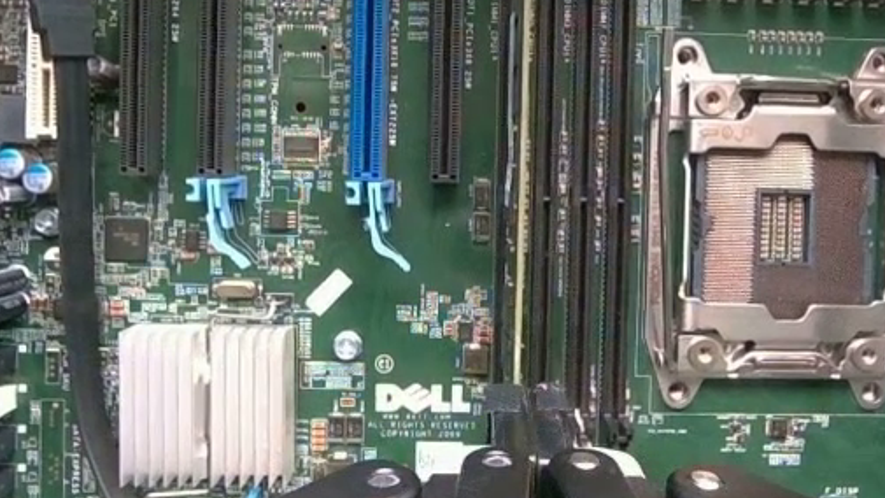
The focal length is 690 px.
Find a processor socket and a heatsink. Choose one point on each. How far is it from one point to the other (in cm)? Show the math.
Processor socket: pixel (778, 244), depth ~ 19.3 cm
Heatsink: pixel (205, 393), depth ~ 18.3 cm
Offset across the image ~ 16.2 cm
Depth offset = 19.3 - 18.3 = 1.0 cm
Straight-line distance = sqrt(offset across the image**2 + depth offset**2) = sqrt(16.2**2 + 1.0**2) = 16.2 cm
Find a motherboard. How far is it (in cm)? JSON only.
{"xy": [502, 69], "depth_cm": 18.9}
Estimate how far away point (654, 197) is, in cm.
19.2
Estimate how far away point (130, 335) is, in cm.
18.0
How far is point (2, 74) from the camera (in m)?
0.187
